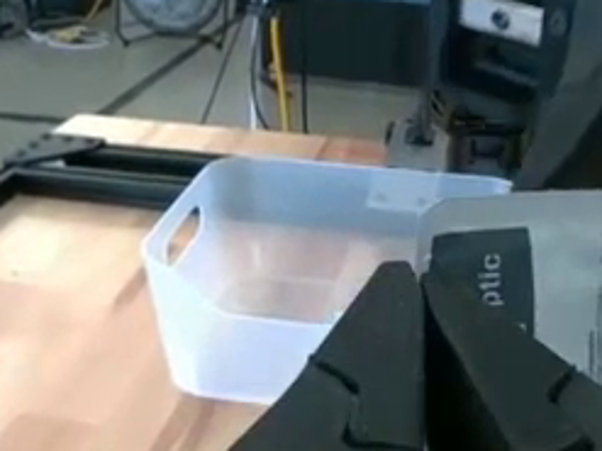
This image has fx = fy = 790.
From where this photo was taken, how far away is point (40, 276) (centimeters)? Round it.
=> roughly 53 cm
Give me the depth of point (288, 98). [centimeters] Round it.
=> roughly 123 cm
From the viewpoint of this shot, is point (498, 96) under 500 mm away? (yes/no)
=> yes
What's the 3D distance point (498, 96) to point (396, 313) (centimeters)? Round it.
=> roughly 15 cm
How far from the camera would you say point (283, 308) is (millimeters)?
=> roughly 492 mm
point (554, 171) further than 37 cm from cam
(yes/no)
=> no
